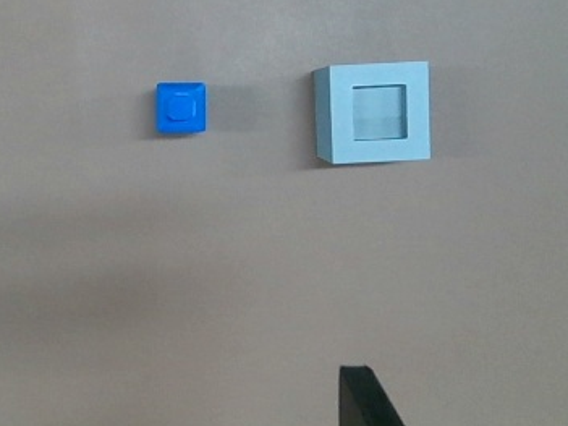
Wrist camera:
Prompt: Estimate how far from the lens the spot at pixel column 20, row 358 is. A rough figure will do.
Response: 66 centimeters

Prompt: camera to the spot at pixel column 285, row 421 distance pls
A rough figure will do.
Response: 71 centimeters

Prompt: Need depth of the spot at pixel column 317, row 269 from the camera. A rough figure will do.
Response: 68 centimeters

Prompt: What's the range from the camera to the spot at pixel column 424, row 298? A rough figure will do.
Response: 70 centimeters

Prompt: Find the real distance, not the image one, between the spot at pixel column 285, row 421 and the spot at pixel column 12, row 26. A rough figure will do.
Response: 51 centimeters

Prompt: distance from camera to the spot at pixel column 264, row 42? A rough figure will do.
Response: 64 centimeters

